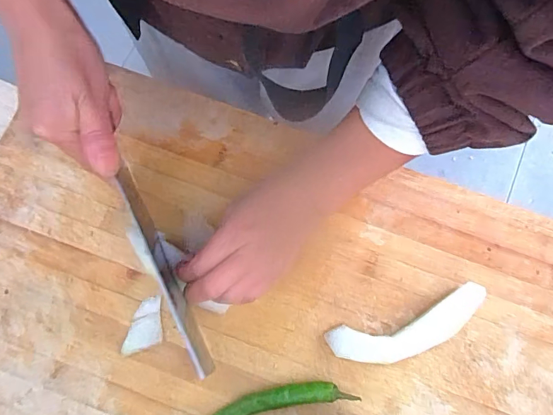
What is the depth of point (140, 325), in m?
0.33
